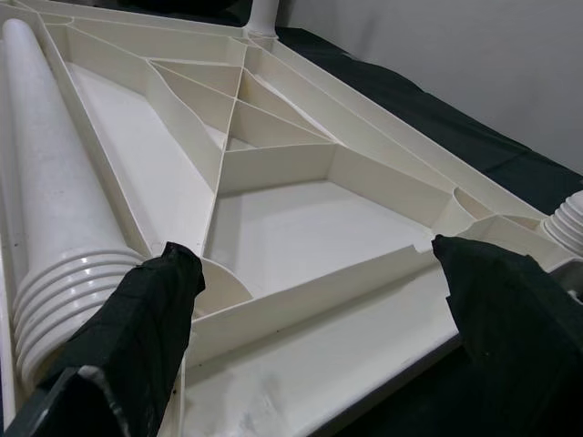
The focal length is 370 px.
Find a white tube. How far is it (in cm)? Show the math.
Position in the image: (260, 26)
Opposite edges: (251, 16), (275, 18)
Size in pixels = √((275 - 251)² + (18 - 16)²) = 24 px
True size ≈ 3.4 cm
Distance from the camera = focal length · true size / size in pixels = 370 · 3.4 / 24 = 52.4 cm
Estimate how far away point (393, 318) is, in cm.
19.4
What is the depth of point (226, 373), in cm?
14.9
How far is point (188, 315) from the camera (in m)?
0.094
